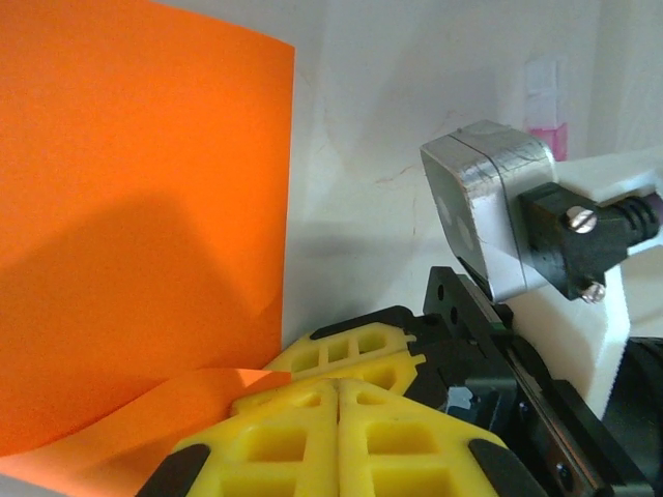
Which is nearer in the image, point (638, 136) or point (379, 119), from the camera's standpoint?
point (379, 119)

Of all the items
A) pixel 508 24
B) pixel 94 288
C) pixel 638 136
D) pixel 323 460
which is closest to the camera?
pixel 323 460

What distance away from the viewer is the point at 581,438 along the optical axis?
0.333 feet

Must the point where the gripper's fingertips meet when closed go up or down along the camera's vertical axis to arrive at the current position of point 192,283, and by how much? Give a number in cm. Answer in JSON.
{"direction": "up", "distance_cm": 2.4}

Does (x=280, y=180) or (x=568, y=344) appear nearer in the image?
(x=568, y=344)

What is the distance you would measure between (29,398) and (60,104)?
68 millimetres

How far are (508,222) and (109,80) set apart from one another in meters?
0.10

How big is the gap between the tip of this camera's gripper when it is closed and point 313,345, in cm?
5.6

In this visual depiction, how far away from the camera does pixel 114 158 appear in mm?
101

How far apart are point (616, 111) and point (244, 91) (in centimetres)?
65.3

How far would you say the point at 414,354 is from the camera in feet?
0.42

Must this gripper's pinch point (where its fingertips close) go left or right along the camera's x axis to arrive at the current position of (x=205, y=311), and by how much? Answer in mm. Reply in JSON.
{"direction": "left", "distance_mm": 41}

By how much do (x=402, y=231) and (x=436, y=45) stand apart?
0.347ft

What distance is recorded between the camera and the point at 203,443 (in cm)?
6.4

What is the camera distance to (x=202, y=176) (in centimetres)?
12.0

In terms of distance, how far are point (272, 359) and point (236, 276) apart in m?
0.04

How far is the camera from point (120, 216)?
0.10 m

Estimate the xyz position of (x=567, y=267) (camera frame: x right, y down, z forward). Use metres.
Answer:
(0.053, 0.004, 0.090)

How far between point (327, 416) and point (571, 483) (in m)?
0.07

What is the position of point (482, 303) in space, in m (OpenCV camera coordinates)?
(0.055, 0.021, 0.150)

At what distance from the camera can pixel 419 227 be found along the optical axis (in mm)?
226

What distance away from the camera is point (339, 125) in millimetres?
169

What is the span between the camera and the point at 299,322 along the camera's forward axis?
0.16 m

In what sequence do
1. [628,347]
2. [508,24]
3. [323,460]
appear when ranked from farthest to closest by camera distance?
1. [508,24]
2. [628,347]
3. [323,460]

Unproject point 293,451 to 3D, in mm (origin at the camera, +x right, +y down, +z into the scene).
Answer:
(-7, 37, 73)

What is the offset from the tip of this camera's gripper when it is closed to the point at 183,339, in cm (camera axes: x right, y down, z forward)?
(-4.6, -0.8, 2.8)

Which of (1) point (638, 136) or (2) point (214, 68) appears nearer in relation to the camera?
(2) point (214, 68)
